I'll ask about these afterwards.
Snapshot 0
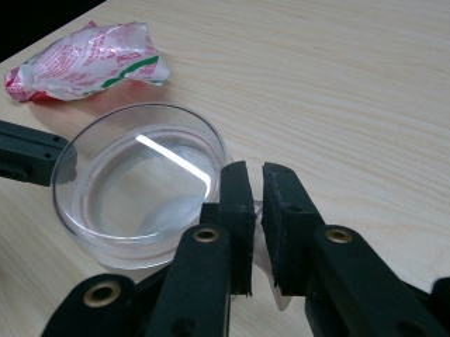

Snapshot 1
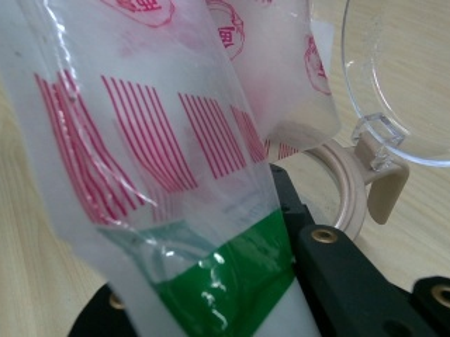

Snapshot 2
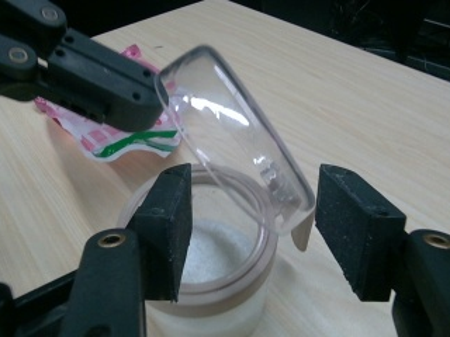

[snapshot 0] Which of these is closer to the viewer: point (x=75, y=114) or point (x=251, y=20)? That would be point (x=75, y=114).
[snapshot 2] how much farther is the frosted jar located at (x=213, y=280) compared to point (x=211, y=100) Close to 0.9 inches.
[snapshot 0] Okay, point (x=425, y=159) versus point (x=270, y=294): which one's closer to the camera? Point (x=270, y=294) is nearer.
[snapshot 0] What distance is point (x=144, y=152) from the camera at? That's 5.8 inches.
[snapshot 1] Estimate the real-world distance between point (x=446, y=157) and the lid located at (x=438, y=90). Somewhere around 9.2 inches.
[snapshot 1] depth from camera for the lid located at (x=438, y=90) The lid located at (x=438, y=90) sits about 10.9 inches away.
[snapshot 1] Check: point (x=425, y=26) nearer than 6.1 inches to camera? no
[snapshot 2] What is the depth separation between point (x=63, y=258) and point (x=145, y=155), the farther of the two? Just about 3.0 inches.
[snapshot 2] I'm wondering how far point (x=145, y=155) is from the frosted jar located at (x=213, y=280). Looks like 8.2 inches.
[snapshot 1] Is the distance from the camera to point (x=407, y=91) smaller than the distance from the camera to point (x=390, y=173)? no
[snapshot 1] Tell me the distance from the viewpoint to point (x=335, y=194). I'd estimate 5.1 inches.
